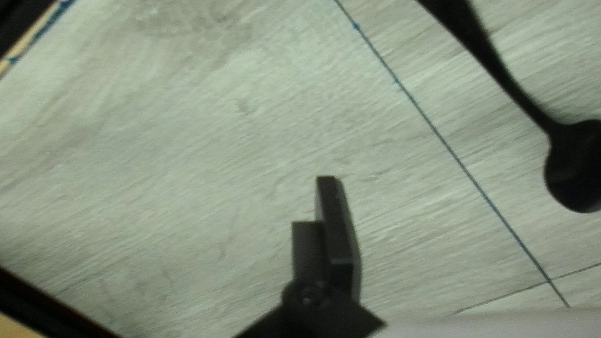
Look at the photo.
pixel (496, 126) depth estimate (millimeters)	264
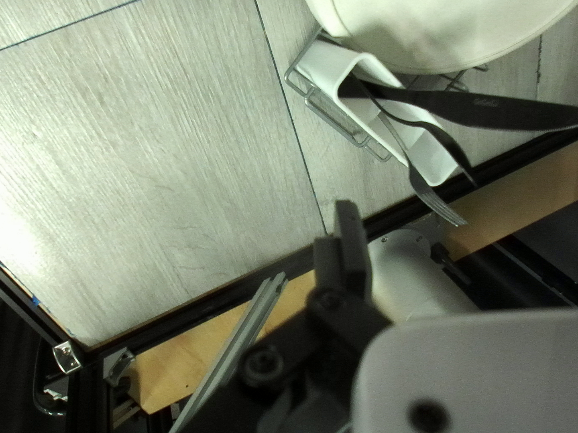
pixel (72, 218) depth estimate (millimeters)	416
